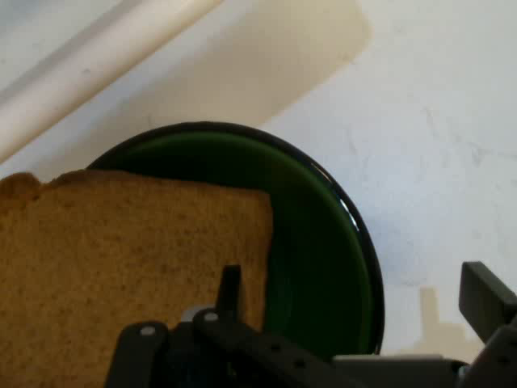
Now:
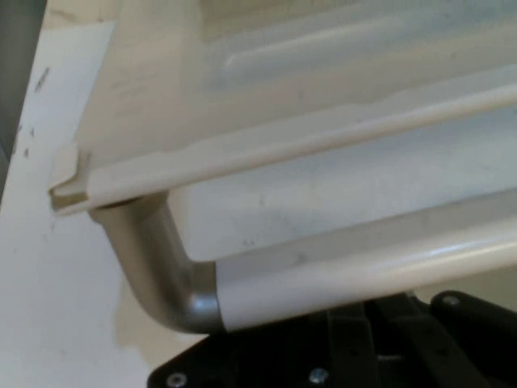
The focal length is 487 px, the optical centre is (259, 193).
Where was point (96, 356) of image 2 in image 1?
out of view
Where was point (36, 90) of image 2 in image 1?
out of view
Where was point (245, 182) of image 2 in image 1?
out of view
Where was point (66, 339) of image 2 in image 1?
out of view
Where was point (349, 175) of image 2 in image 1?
out of view
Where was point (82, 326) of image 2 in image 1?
out of view
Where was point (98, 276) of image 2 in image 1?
out of view
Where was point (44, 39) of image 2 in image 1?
out of view
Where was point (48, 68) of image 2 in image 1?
out of view
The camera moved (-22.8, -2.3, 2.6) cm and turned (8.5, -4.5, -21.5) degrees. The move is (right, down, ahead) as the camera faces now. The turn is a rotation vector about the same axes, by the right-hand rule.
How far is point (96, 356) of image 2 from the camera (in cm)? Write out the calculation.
In image 1: out of view, so can't triangulate
Estimated depth: about 26.8 cm
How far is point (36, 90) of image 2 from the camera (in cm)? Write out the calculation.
In image 1: out of view, so can't triangulate
Estimated depth: about 33.9 cm
